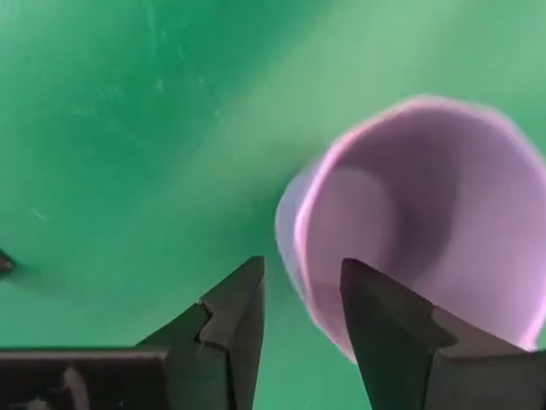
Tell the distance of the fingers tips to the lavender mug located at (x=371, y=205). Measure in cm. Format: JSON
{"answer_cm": 12.2}
